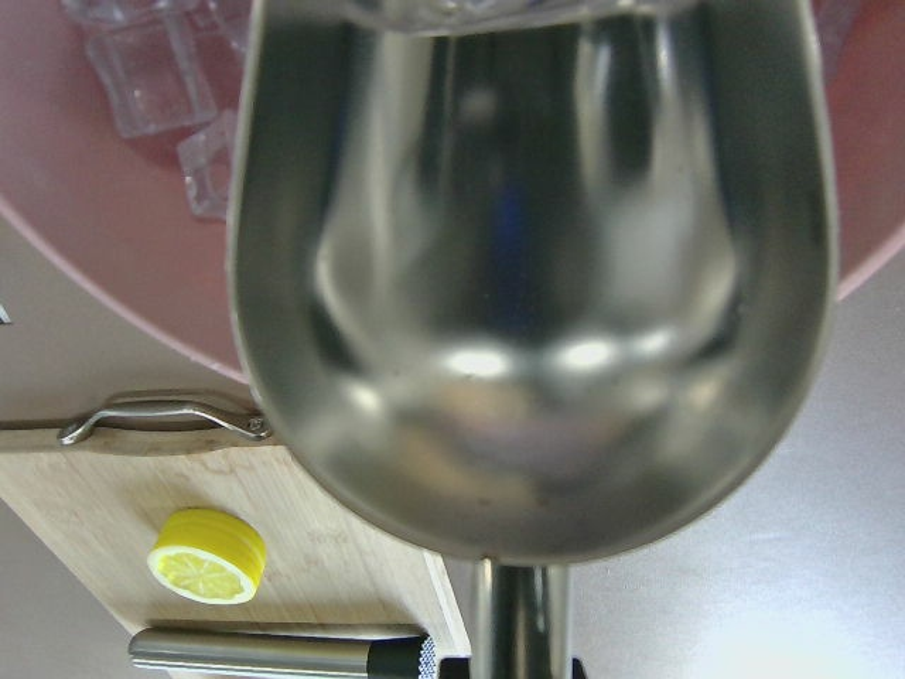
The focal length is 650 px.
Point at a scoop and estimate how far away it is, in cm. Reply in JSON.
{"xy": [532, 258], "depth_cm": 13.0}
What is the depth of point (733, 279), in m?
0.13
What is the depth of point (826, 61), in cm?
13.6
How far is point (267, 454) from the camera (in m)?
0.31
